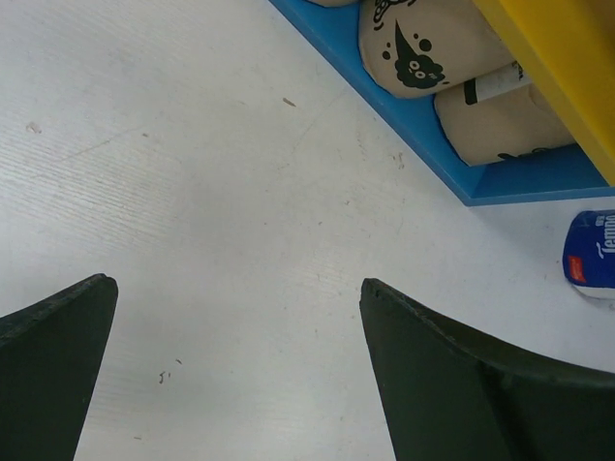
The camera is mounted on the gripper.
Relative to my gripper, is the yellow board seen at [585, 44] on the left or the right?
right
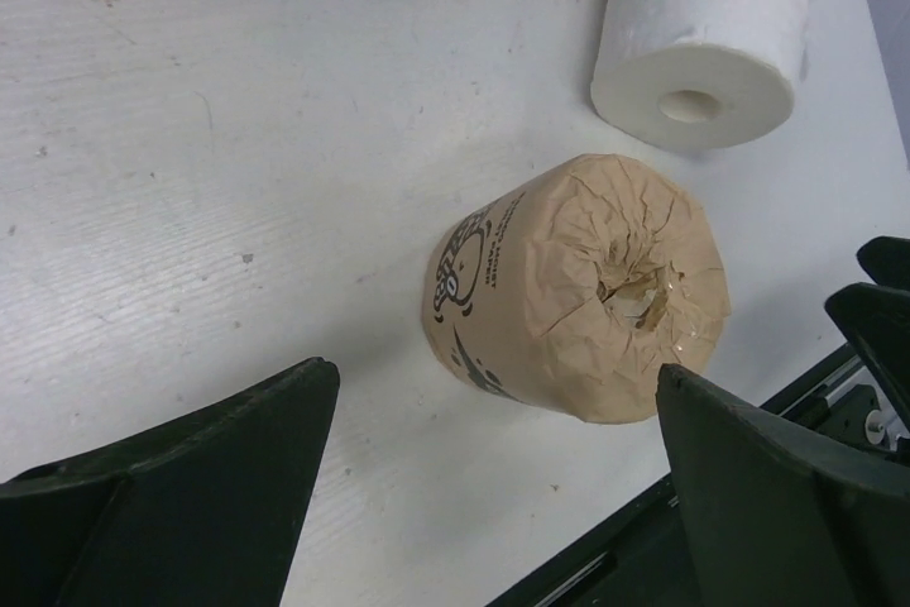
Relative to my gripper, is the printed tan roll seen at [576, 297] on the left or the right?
right
